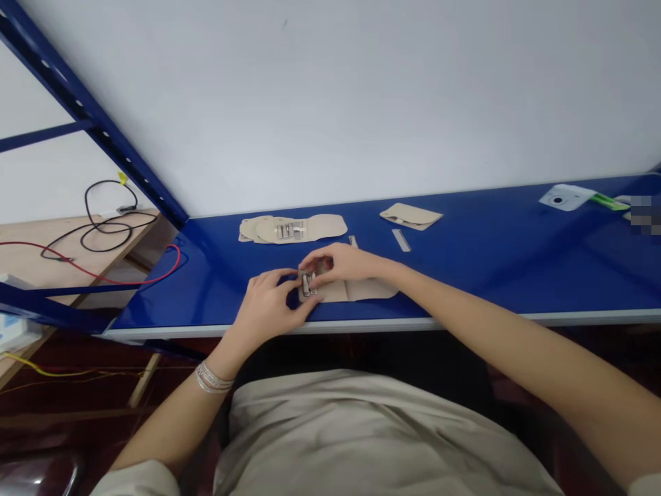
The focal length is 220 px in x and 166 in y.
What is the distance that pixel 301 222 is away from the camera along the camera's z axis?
493 millimetres

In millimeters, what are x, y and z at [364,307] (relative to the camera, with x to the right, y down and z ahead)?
(48, 117, 332)

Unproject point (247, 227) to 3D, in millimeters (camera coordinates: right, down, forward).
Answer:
(-188, -61, 467)

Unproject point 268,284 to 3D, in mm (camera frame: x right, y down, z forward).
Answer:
(-87, 68, 294)

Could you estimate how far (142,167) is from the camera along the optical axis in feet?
1.350

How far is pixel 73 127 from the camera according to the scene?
0.303 metres

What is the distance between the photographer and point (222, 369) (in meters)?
0.243

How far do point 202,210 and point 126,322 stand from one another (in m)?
0.389

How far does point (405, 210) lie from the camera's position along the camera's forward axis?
0.502 meters

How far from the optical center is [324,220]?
495 mm

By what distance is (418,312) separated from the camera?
0.334m

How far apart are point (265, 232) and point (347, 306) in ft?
0.849

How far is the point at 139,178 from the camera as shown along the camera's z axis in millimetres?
421

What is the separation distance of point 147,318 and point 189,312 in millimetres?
110

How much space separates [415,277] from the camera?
30.2 centimetres
